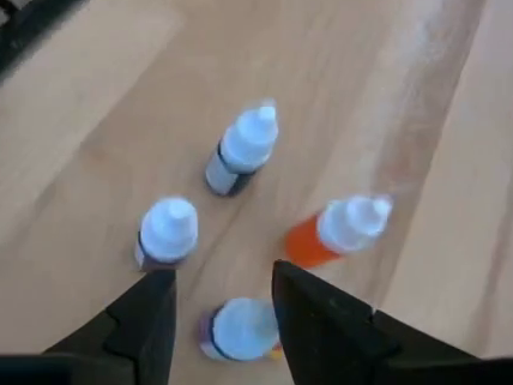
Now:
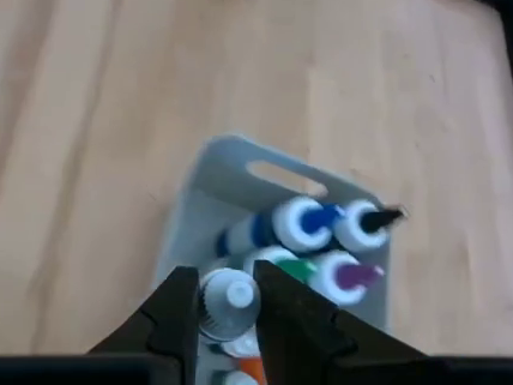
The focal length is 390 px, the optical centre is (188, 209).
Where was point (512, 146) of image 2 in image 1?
out of view
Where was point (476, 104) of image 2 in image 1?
out of view
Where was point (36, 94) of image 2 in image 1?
[416, 227]
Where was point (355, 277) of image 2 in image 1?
out of view
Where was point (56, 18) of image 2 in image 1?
[448, 118]
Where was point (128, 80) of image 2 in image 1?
out of view
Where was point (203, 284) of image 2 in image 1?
on the gripper
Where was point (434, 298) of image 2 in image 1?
out of view
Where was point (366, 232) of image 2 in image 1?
out of view
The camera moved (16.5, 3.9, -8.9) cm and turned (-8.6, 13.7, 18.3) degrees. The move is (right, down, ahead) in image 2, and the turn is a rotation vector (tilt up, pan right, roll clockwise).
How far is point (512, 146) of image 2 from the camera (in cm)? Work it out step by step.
Match in image 1: out of view, so can't triangulate
Estimated depth: about 44.9 cm
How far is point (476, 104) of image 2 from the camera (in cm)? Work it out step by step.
Match in image 1: out of view, so can't triangulate
Estimated depth: about 44.8 cm
